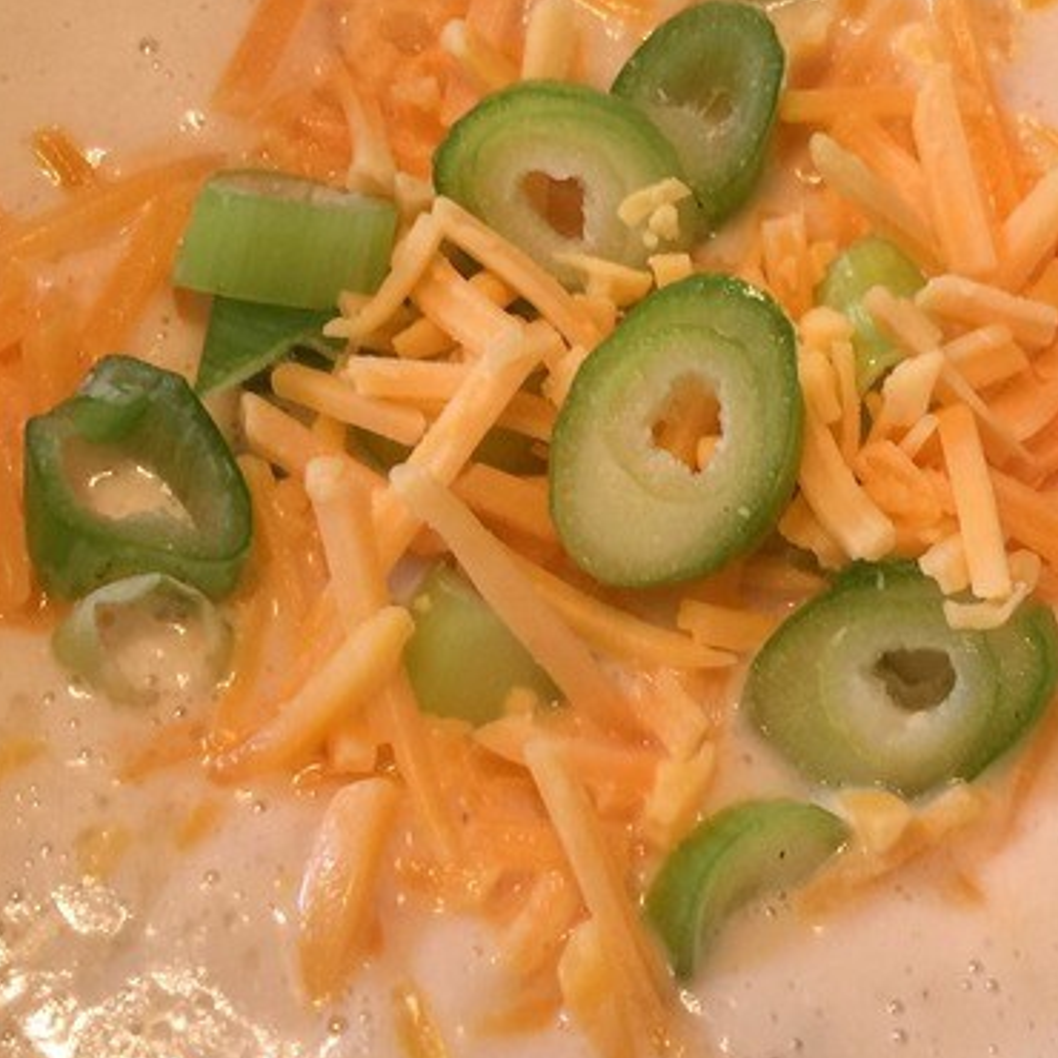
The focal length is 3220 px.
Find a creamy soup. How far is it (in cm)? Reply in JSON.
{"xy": [147, 905], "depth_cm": 18.2}
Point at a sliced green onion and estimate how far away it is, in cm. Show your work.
Location: (679, 436)
Edges: (607, 584), (747, 284)
Size in pixels = sqrt((747 - 607)^2 + (584 - 284)^2) = 331 px
Actual size: about 1.9 cm
Distance = focal length * actual size / size in pixels = 3220 * 1.9 / 331 = 18.5 cm
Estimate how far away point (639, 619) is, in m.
0.189
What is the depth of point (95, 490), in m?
0.191
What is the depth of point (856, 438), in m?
0.188
